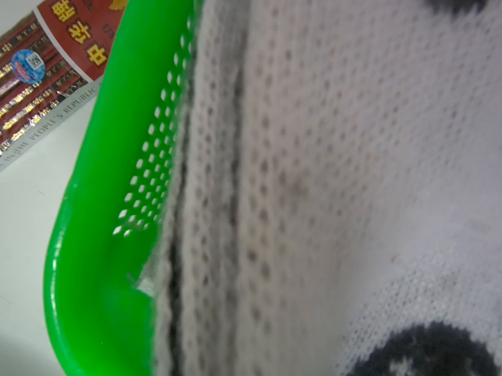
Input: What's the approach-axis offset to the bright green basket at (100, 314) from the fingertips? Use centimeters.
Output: 1.6 cm.
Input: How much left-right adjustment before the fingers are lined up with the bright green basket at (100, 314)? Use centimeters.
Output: Left 5.9 cm.
